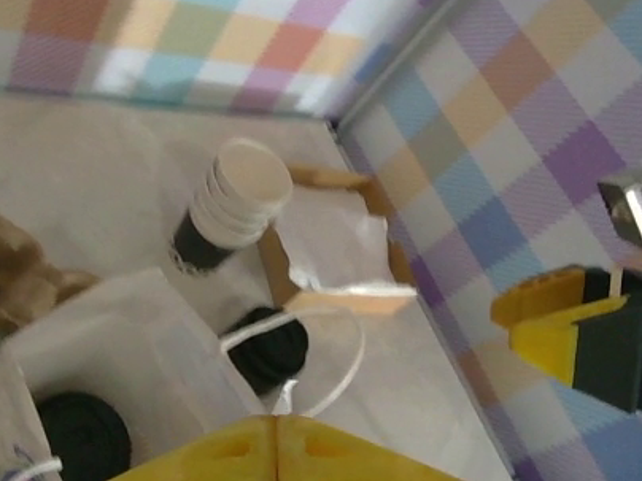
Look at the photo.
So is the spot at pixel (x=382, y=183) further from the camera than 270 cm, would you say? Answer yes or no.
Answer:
no
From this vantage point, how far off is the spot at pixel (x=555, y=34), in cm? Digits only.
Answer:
89.3
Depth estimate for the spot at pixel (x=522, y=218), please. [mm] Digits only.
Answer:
950
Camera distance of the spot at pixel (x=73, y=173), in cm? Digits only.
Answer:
74.2
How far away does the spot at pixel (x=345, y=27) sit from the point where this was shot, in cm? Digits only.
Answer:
97.1
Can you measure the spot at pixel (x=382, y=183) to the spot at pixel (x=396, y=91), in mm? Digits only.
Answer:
165
